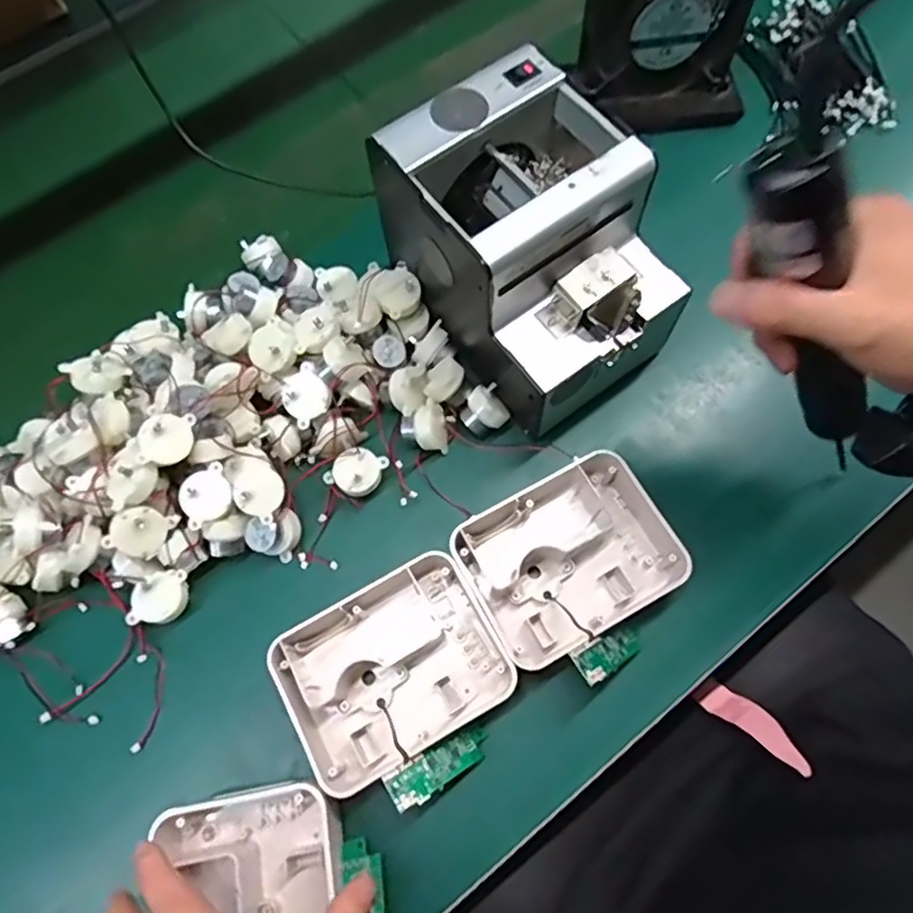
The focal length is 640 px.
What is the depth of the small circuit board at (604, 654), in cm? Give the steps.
Edges: (578, 672), (636, 637)
Actual size: about 4.1 cm
Size in the image = sqrt((636 - 578)^2 + (672 - 637)^2) = 68 px
Depth = focal length * actual size / size in the image = 640 * 4.1 / 68 = 38.6 cm
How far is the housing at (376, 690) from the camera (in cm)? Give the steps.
Edges: (294, 728), (487, 617)
Actual size: about 13.9 cm
Size in the image = sqrt((487 - 294)^2 + (728 - 617)^2) = 223 px
Depth = focal length * actual size / size in the image = 640 * 13.9 / 223 = 39.9 cm
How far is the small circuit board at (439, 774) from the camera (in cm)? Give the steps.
Edges: (389, 797), (486, 737)
Actual size: about 6.7 cm
Size in the image = sqrt((486 - 389)^2 + (797 - 737)^2) = 114 px
Depth = focal length * actual size / size in the image = 640 * 6.7 / 114 = 37.6 cm
